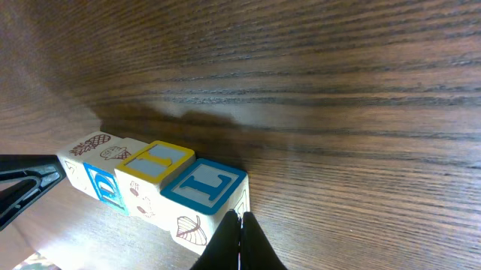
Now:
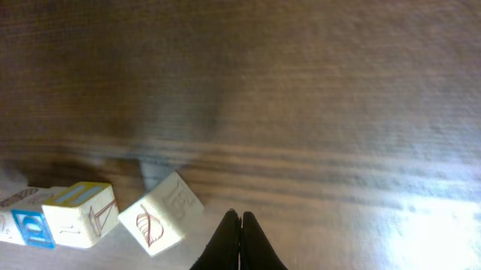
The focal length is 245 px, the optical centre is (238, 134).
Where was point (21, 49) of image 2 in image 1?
out of view
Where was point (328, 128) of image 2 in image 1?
out of view
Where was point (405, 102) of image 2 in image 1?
out of view
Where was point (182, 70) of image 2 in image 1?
out of view
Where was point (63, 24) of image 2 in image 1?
out of view
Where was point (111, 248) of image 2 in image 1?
hidden
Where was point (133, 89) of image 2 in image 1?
out of view
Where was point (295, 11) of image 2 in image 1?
out of view
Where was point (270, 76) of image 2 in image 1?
out of view
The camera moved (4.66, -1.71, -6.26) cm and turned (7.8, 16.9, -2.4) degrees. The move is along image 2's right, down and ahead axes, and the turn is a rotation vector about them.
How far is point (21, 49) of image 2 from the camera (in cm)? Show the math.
In image 1: out of view, so can't triangulate
Estimated depth ~ 15.5 cm
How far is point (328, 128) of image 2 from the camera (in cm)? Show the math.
In image 1: out of view, so can't triangulate
Estimated depth ~ 11.8 cm
